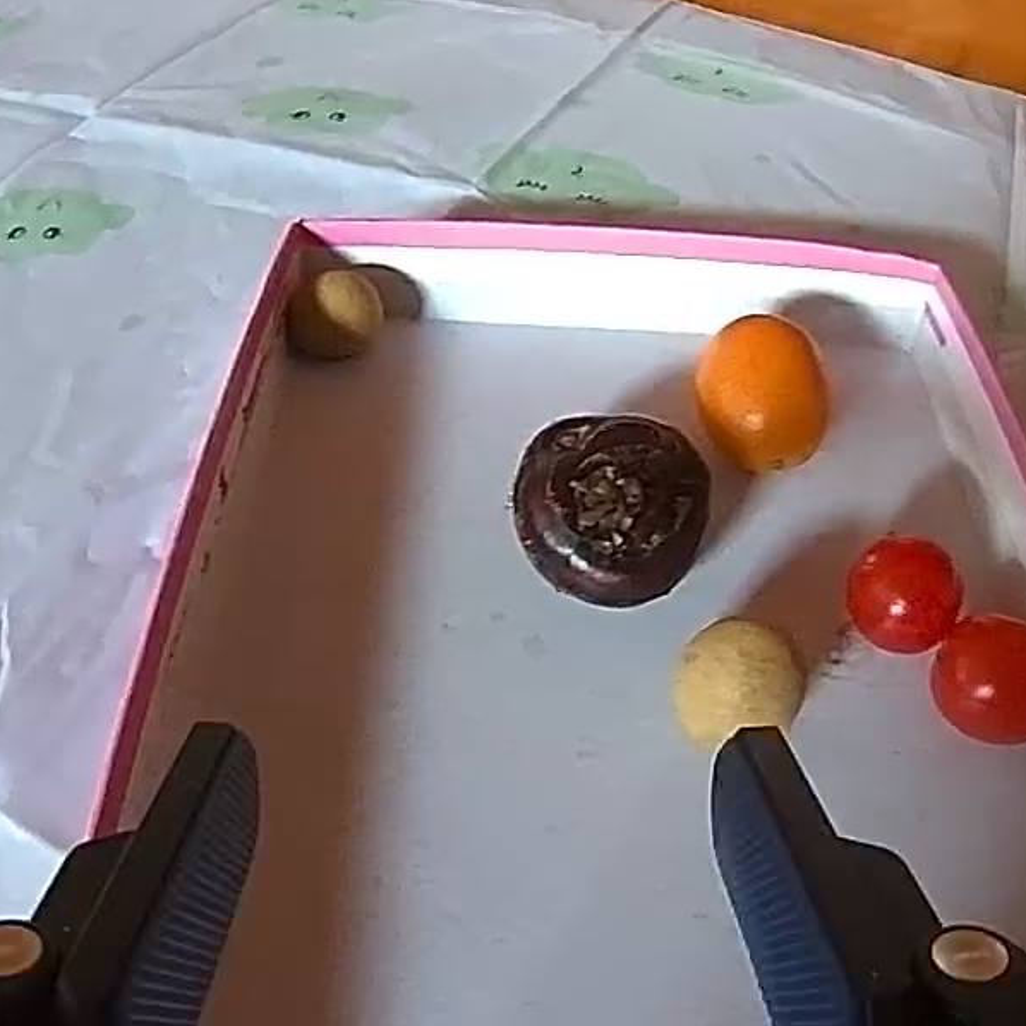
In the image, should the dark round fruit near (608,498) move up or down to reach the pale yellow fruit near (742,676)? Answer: Down
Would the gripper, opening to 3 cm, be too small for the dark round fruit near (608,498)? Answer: Yes
